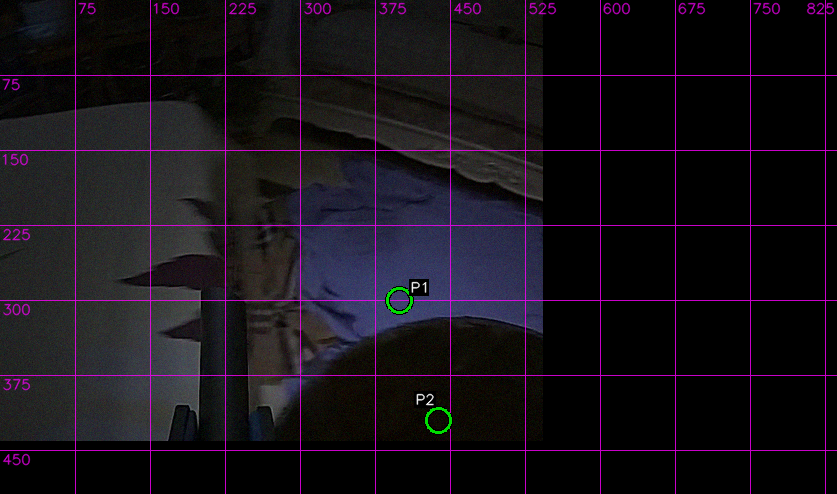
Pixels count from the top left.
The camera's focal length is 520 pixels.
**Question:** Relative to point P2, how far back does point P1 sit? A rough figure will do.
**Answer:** I'd say 82cm.

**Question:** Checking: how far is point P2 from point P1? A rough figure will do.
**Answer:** Roughly 83cm in a straight line.

